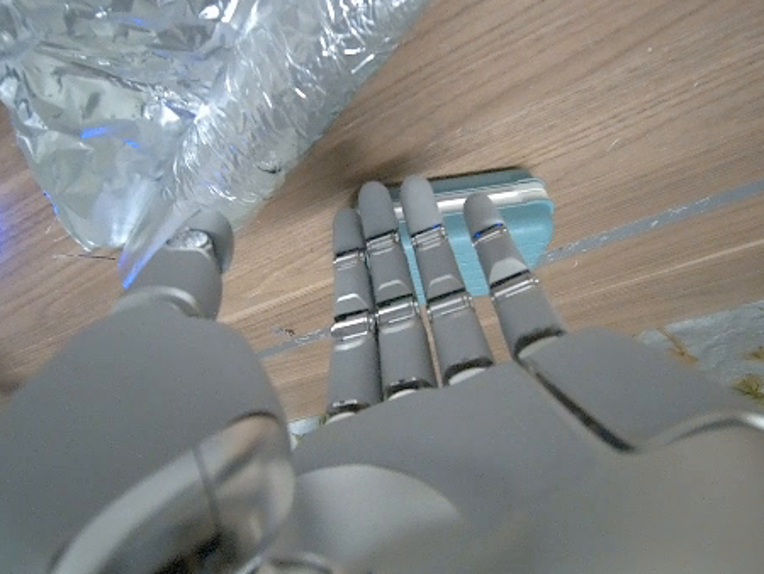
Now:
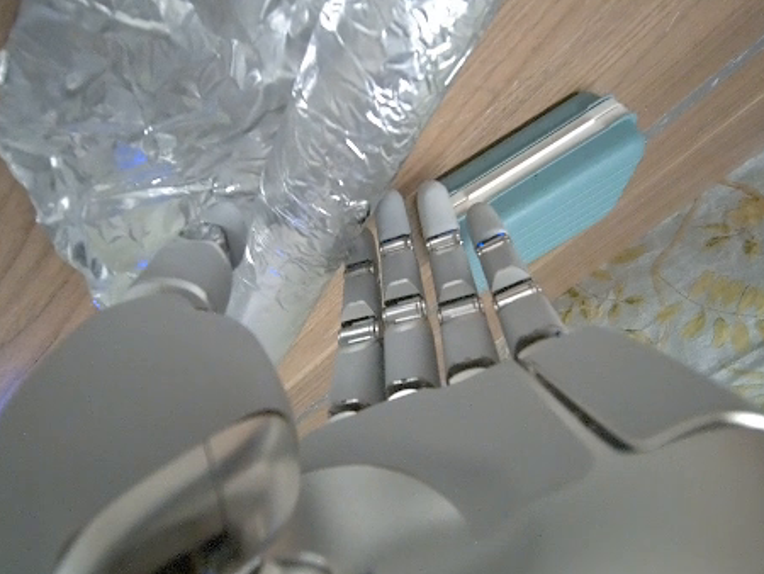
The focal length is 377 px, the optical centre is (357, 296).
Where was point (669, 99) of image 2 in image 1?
[609, 218]
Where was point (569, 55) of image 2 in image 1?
[512, 128]
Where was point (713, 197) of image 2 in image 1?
[649, 339]
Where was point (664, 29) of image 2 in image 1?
[605, 148]
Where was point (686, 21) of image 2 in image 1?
[626, 150]
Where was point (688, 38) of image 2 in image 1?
[628, 167]
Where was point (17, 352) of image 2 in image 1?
out of view
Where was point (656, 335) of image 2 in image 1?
hidden
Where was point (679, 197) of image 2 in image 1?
[618, 324]
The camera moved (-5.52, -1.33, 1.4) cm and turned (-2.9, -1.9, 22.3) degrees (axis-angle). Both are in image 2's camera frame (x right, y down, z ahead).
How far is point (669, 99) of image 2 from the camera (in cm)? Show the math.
Same point in image 1: (609, 218)
Lens distortion: small, but non-square pixels can throw off triangulation
Depth ~ 26.9 cm
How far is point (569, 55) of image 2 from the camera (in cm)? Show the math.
Same point in image 1: (512, 128)
Lens distortion: small, but non-square pixels can throw off triangulation
Depth ~ 19.2 cm
